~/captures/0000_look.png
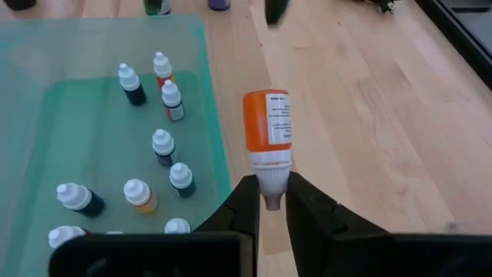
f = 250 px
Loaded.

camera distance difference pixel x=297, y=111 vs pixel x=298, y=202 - 20 centimetres
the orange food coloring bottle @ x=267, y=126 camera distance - 9 centimetres
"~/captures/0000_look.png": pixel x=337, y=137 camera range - 27 centimetres
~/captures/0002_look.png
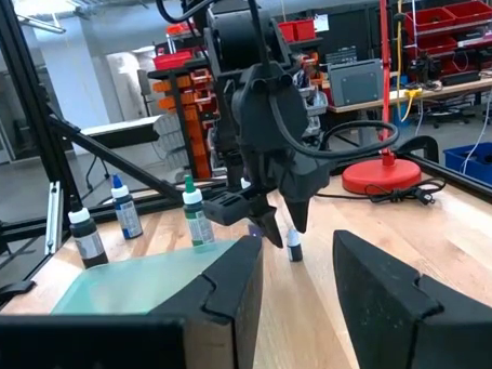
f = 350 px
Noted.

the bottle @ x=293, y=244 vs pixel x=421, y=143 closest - the bottle @ x=293, y=244
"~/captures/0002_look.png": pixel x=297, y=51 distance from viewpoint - 213 centimetres
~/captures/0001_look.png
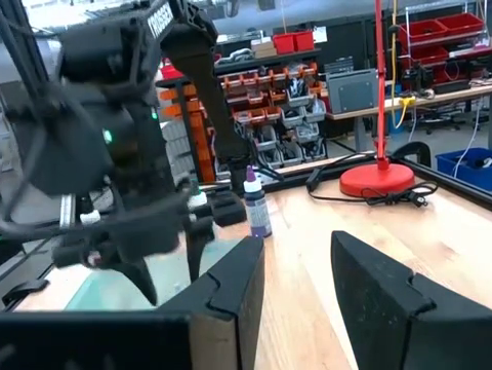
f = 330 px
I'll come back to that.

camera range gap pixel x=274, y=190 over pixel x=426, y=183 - 15 centimetres
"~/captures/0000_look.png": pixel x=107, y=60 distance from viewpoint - 27 centimetres
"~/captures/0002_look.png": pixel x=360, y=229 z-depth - 51 centimetres
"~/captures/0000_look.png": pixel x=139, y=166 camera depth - 23 centimetres
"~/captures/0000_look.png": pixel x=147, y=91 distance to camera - 28 centimetres
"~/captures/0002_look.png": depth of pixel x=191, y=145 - 264 centimetres
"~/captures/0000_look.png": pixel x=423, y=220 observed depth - 23 centimetres
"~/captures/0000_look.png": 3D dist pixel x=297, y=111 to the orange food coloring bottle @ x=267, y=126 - 20 centimetres
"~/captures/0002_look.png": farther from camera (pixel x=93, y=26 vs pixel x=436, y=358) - pixel x=93, y=26
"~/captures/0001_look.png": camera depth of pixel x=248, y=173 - 53 centimetres
